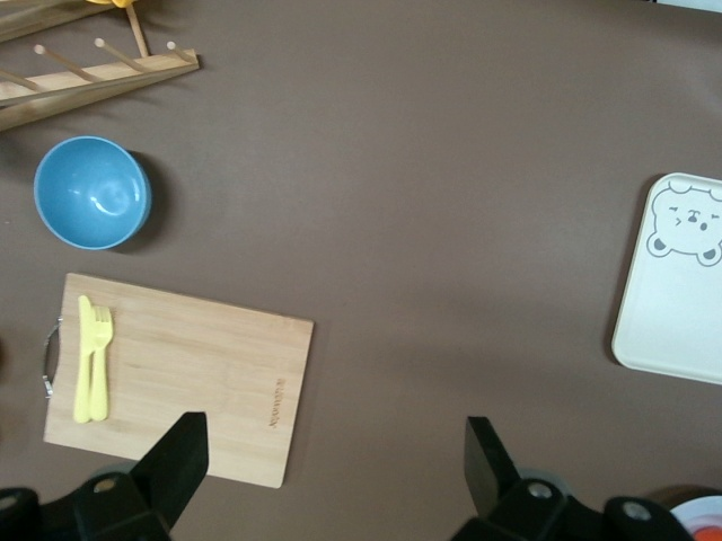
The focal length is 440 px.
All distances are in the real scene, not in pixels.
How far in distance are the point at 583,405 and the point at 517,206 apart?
291mm

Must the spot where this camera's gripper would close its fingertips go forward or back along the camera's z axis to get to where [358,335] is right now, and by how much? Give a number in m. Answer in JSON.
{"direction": "forward", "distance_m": 0.427}

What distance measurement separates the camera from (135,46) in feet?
1.82

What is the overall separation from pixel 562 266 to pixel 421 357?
0.740 feet

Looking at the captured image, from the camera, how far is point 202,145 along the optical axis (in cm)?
56.6

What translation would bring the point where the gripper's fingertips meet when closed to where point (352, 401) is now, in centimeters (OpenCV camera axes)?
(-0.6, 11.1, 43.6)

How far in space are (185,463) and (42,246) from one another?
588 millimetres

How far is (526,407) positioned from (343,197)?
38.1 cm

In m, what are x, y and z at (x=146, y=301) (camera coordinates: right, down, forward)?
(-0.288, 0.034, 0.573)

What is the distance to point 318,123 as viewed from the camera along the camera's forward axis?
56.4 centimetres

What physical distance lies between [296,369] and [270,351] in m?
0.04

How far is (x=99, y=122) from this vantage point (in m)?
0.56

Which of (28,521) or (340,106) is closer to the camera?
(28,521)

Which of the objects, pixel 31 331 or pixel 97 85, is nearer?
pixel 97 85

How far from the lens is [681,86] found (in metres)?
0.56

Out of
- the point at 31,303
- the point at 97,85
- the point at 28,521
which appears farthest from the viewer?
the point at 31,303

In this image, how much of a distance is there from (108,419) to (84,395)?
0.153 feet

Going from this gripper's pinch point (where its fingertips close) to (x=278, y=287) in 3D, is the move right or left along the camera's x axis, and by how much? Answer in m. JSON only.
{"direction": "left", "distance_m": 0.105}

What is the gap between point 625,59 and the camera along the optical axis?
559mm

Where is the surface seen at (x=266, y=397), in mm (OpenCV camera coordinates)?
(-131, 164, 587)

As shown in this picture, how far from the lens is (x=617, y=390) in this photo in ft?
1.97

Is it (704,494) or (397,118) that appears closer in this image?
(397,118)

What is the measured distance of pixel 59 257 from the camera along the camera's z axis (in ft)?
1.90

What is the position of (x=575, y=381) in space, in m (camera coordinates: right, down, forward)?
(0.291, 0.147, 0.600)

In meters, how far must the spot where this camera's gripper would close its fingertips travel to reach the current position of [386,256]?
0.43

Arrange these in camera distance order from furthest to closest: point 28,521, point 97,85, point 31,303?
point 31,303 → point 97,85 → point 28,521

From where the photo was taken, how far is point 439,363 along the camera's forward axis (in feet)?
1.96
